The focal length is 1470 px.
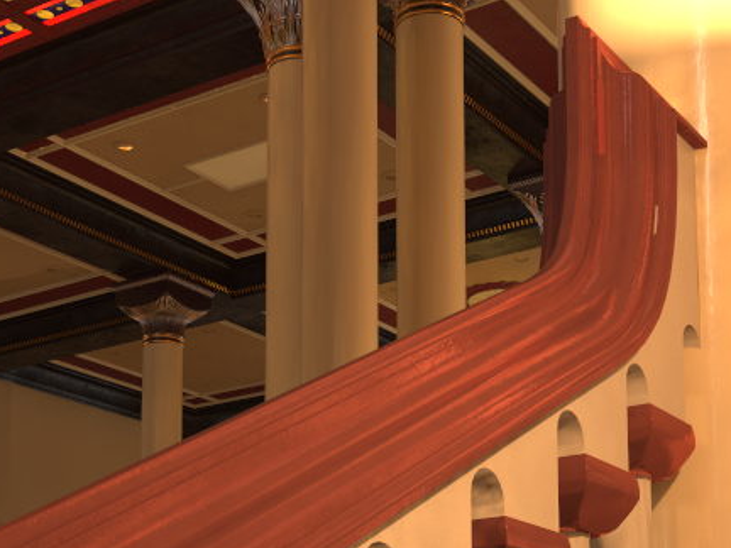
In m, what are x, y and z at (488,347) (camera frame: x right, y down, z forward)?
(0.09, 0.05, 1.07)

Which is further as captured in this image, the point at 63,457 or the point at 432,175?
the point at 63,457

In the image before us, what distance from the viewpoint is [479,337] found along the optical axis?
1068mm

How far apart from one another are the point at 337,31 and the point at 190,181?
16.8ft

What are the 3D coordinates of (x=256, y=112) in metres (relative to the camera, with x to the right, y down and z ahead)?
(-0.79, -1.11, 10.98)

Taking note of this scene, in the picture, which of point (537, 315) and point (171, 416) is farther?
point (171, 416)

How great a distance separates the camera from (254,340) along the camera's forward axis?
1602 centimetres

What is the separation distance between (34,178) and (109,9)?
8.60ft

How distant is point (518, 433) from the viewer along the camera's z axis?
101cm

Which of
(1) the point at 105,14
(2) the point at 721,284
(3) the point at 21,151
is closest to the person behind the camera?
(2) the point at 721,284

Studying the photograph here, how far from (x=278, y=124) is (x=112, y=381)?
31.4 feet

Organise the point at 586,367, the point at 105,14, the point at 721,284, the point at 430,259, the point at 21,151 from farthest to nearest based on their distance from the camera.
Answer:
the point at 21,151
the point at 105,14
the point at 430,259
the point at 721,284
the point at 586,367

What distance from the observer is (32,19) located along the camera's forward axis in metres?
9.70

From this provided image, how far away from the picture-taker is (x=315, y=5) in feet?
23.7

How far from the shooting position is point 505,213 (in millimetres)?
12354

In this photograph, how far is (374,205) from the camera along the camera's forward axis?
6.97 metres

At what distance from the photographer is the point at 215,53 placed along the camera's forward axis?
952cm

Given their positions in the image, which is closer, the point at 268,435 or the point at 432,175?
the point at 268,435

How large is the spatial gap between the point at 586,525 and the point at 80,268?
13071mm

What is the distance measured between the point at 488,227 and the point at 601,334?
11285 millimetres

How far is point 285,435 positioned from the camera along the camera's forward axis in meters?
0.84

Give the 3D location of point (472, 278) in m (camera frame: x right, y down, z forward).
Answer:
(1.01, 0.06, 14.24)

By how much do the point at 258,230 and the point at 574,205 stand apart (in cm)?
1181
